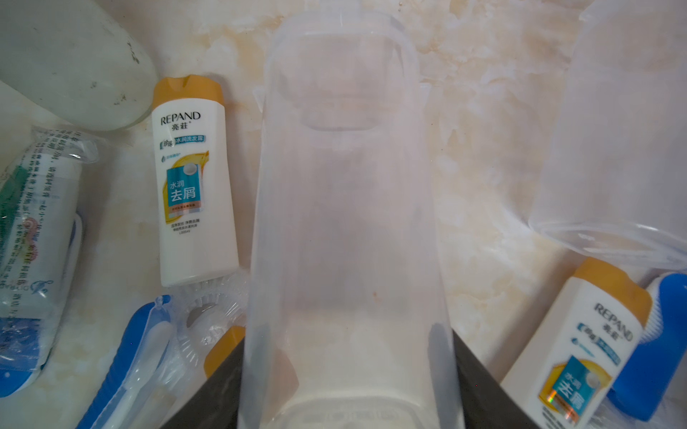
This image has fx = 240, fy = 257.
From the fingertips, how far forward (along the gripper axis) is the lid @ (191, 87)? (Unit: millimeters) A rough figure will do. 99 mm
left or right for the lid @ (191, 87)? Left
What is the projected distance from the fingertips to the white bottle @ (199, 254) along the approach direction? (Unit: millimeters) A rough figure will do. 41 mm
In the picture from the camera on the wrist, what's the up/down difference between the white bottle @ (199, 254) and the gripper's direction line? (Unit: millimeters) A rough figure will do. 9 mm up
